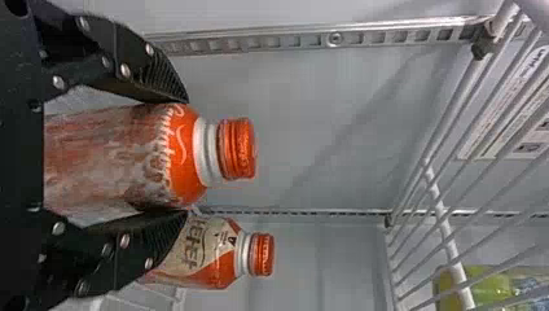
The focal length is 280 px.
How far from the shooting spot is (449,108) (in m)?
0.221

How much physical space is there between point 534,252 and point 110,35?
0.220 m

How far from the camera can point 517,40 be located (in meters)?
0.184

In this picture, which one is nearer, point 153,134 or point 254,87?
point 153,134

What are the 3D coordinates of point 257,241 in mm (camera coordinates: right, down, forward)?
(-20, 79, 253)

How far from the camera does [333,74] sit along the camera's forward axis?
0.216 meters

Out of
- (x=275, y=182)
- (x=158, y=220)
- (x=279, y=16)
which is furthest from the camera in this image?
(x=275, y=182)

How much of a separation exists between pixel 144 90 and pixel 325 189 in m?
0.264

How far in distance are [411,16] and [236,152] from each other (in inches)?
5.51

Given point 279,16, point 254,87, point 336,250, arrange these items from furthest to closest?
1. point 336,250
2. point 254,87
3. point 279,16

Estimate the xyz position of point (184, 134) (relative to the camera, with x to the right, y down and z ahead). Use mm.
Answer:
(-53, -11, 157)

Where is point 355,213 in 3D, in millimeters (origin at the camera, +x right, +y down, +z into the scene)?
(110, 84, 402)

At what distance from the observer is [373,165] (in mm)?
311

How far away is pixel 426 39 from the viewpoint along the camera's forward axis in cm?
18.6

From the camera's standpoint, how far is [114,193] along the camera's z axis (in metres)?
0.150

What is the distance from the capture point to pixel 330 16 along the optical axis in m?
0.181

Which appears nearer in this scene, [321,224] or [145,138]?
[145,138]

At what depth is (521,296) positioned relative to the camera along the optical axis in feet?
0.481

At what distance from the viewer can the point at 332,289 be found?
1.249 feet

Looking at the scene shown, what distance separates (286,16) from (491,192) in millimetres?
327

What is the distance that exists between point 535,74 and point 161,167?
192mm

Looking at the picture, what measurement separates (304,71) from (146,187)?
0.452 feet

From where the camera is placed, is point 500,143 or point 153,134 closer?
point 153,134
